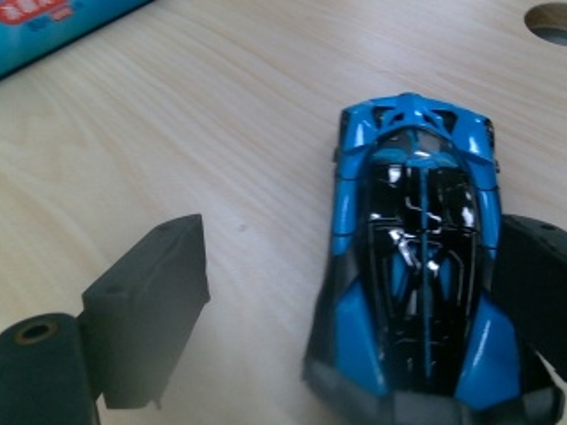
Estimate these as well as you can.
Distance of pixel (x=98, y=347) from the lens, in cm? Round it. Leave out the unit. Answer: 6
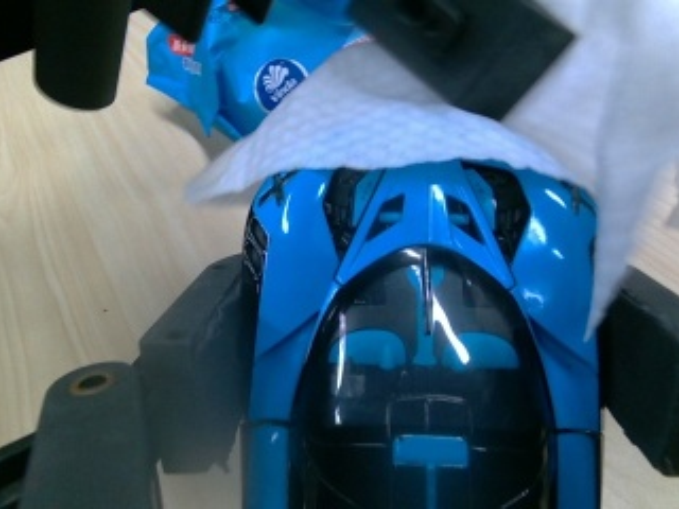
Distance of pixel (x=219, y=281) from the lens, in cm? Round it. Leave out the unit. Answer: 8
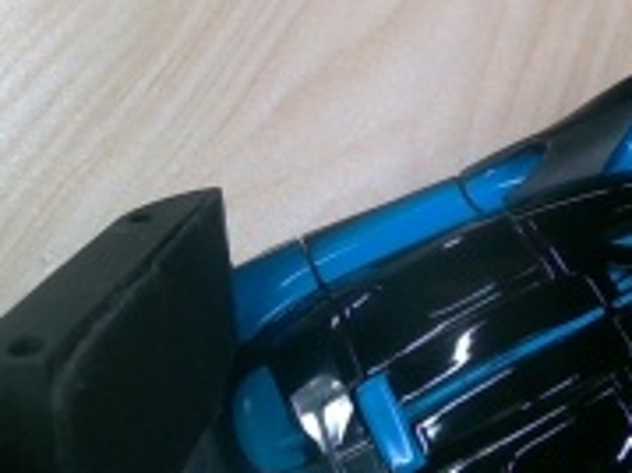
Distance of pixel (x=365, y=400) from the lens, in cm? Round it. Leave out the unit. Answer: 9
